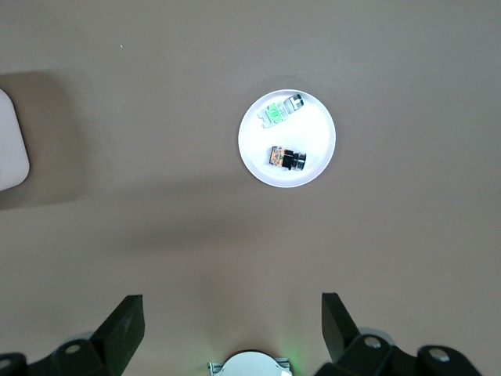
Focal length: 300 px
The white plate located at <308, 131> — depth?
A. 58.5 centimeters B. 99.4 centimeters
A. 58.5 centimeters

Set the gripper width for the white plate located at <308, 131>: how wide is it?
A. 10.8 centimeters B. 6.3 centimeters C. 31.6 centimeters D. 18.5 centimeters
D. 18.5 centimeters

